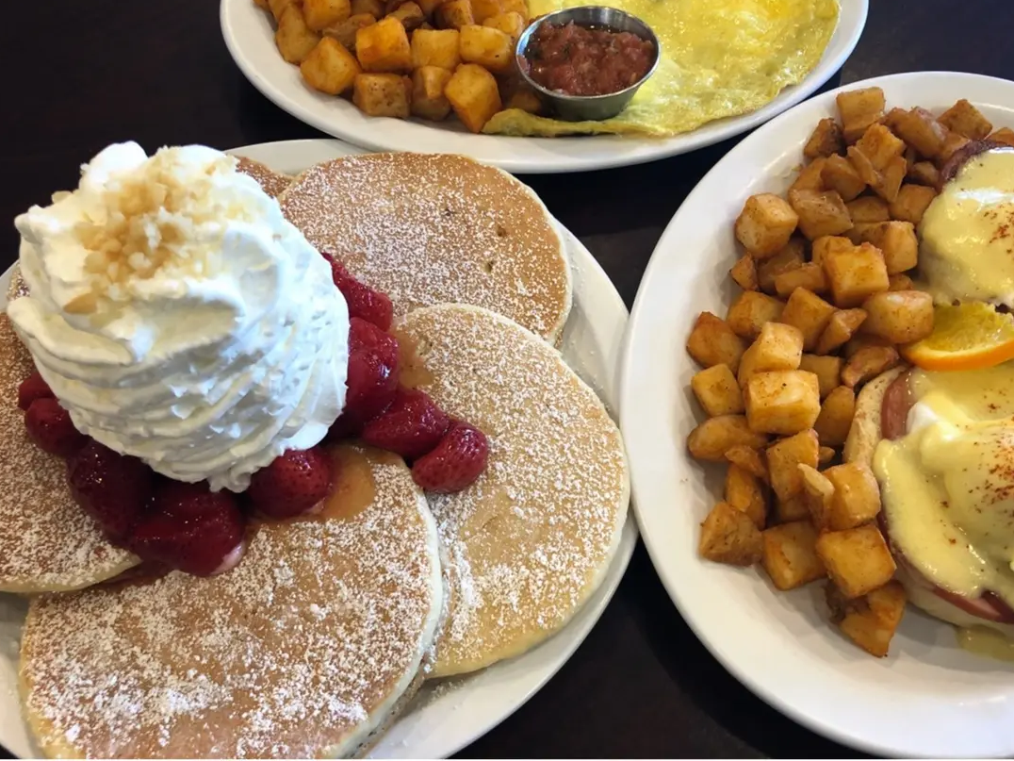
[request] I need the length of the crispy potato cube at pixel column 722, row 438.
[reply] 1.1 inches.
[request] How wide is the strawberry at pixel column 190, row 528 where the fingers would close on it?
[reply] 1.2 inches.
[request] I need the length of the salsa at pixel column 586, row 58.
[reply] 2.3 inches.
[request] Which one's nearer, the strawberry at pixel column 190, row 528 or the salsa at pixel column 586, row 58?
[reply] The strawberry.
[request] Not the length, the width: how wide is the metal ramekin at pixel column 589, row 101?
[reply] 2.2 inches.
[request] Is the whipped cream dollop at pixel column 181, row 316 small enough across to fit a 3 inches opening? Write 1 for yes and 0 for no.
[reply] 0
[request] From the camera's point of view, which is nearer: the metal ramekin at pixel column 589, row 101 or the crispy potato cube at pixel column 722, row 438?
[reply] The crispy potato cube.
